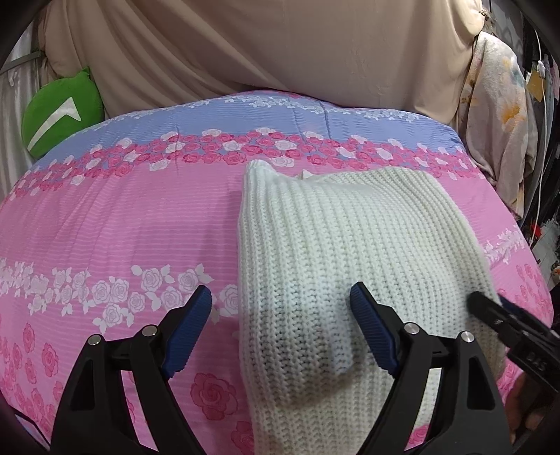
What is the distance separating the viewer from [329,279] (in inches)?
5.28

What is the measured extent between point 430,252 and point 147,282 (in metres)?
0.25

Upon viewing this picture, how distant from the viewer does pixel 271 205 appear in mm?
172

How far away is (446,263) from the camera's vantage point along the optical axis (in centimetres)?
14.6

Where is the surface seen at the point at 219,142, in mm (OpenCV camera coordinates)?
(-97, -140, 322)

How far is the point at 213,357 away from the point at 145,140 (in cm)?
37.7

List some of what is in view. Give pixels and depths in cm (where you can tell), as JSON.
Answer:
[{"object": "beige drape", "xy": [266, 46], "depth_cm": 37.3}, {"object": "green cushion", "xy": [61, 116]}, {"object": "pink bedspread", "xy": [105, 224], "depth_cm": 19.6}, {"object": "floral cloth", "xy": [497, 116]}, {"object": "folded white sweater", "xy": [350, 252], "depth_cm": 14.7}]

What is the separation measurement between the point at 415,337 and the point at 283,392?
0.08 m

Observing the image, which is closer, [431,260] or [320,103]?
[431,260]

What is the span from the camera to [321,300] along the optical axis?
0.13m

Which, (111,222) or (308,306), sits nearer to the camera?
(308,306)

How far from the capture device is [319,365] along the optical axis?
10.6 centimetres

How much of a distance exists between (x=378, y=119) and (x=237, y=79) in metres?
0.38

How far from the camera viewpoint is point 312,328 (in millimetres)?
117

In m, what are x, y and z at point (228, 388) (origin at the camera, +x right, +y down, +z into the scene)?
(-0.036, 0.112, 0.117)

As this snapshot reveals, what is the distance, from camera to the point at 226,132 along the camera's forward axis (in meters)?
0.35

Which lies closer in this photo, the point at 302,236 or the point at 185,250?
the point at 302,236

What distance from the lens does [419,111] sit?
1.604ft
